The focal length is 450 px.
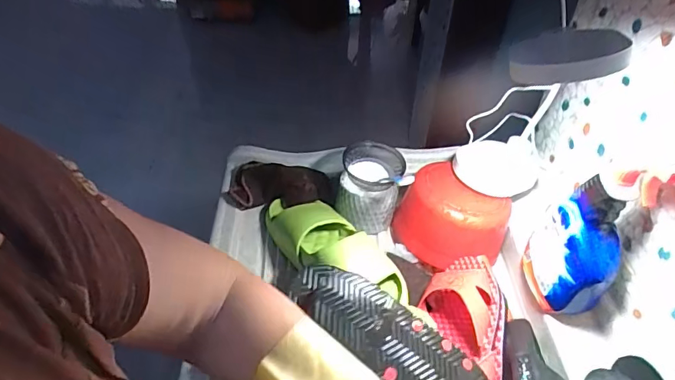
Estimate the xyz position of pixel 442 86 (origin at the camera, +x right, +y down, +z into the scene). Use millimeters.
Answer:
(350, -344, 1473)

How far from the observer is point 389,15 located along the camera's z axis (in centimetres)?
274.2

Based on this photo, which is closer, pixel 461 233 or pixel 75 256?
pixel 75 256

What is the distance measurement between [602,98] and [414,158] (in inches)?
12.31

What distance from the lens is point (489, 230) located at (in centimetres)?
65.2

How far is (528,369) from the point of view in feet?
1.633

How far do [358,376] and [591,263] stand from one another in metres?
0.333

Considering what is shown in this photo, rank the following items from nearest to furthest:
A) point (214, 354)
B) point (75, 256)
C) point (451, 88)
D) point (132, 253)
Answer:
point (75, 256)
point (132, 253)
point (214, 354)
point (451, 88)

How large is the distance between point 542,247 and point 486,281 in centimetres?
9.4

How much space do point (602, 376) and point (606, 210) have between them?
0.203 meters

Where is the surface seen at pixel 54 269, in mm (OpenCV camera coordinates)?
(-129, 36, 217)

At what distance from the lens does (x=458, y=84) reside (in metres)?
1.434

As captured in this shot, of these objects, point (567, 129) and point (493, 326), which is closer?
point (493, 326)

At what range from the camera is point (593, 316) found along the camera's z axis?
0.576 m

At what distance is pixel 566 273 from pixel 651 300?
9.6 centimetres

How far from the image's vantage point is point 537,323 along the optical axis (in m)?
0.609

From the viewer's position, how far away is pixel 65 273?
0.222 meters

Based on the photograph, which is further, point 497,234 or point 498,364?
point 497,234

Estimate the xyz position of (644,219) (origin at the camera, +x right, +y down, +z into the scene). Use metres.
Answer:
(0.371, 0.036, 0.521)

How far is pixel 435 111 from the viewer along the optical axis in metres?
1.611

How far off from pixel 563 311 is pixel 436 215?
211 millimetres

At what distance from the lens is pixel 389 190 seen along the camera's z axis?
698 millimetres

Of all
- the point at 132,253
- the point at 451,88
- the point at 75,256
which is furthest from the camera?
the point at 451,88
